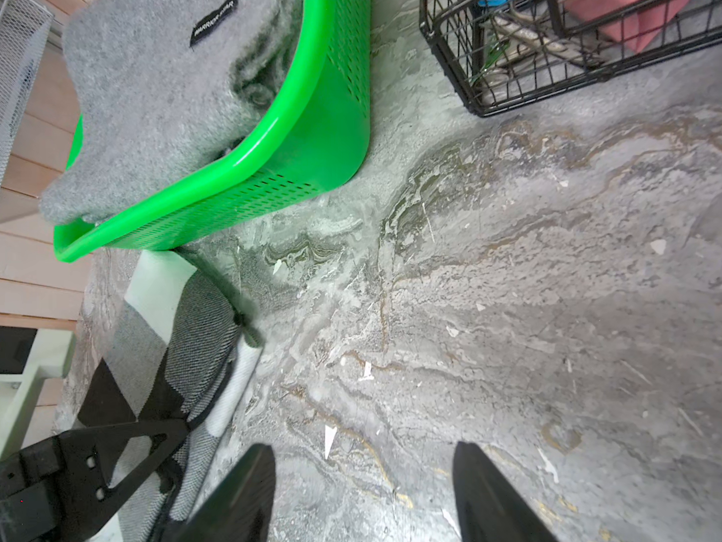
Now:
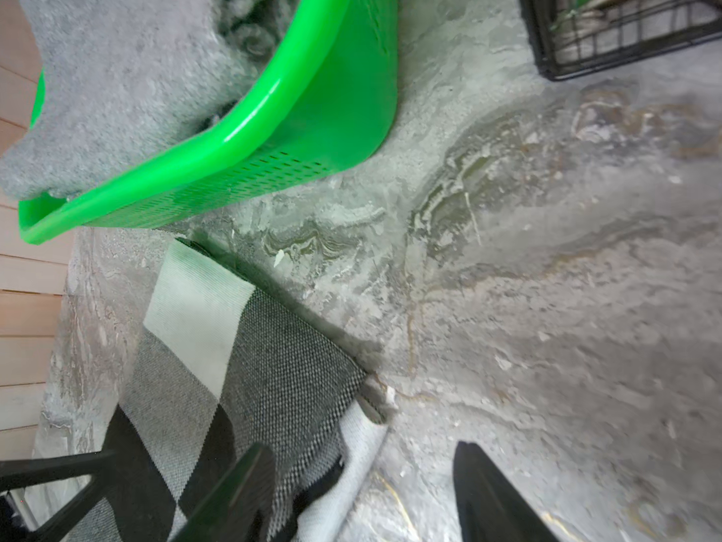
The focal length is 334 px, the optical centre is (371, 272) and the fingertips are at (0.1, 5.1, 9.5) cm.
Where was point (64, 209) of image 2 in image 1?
[96, 230]
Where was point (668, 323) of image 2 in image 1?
[564, 287]
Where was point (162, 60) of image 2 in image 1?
[191, 110]
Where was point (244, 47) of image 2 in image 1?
[251, 99]
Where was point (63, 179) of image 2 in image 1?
[99, 204]
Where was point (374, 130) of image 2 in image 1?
[352, 158]
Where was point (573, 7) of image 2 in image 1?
[485, 67]
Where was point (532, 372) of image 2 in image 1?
[473, 335]
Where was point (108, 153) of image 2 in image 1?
[139, 181]
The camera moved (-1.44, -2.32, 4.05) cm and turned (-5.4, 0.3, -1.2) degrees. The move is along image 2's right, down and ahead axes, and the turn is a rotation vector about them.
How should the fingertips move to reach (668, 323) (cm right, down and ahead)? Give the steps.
In image 1: (564, 287)
Lens distortion: small
Corrected for the turn = (564, 287) rotated by (5.4, -0.3, 1.2) degrees = (562, 260)
Parallax in x = 562 − 668 = -106 px
Pixels from centre = 562 − 371 = 191 px
Depth = (focal length × move right − pixels from centre × move ahead) / parallax = (334 × (-1.44) − 191 × 4.05) / (-106) = (-480.96 − 773.55) / (-106) = -1254.51 / (-106) = 11.8 cm
Right of the camera ≈ 10.6 cm
Down from the camera ≈ 1.7 cm
From the fingertips = (right, down, depth) − fingertips = (10.6, 1.7, 11.8) − (0.1, 5.1, 9.5) = (10.5, -3.4, 2.3) cm
Between the fingers? no
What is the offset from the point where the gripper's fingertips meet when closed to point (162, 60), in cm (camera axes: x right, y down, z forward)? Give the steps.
In image 1: (191, 110)
Lens distortion: small
Corrected for the turn = (191, 110) rotated by (5.4, -0.3, 1.2) degrees = (183, 65)
Parallax in x = 183 − 162 = 21 px
Pixels from centre = 183 − 371 = -188 px
Depth = (focal length × move right − pixels from centre × move ahead) / parallax = (334 × (-1.44) − (-188) × 4.05) / 21 = (-480.96 − (-761.4)) / 21 = 280.44 / 21 = 13.4 cm
Right of the camera ≈ -8.4 cm
Down from the camera ≈ -8.0 cm
From the fingertips = (right, down, depth) − fingertips = (-8.4, -8.0, 13.4) − (0.1, 5.1, 9.5) = (-8.5, -13.1, 3.9) cm
Between the fingers? no
